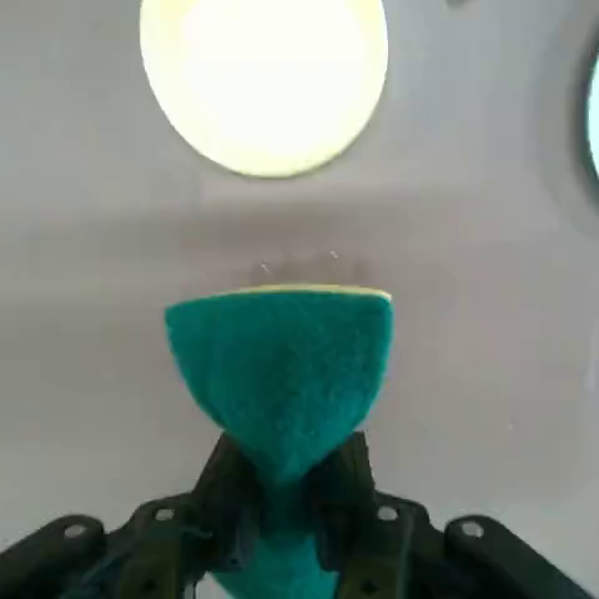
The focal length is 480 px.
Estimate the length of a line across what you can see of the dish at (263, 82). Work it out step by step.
True size: about 11.5 cm
Edges: (152, 89), (382, 89)
Apparent size = 382 - 152 = 230 px
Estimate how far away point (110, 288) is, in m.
0.319
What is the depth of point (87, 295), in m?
0.320
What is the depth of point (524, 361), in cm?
34.5
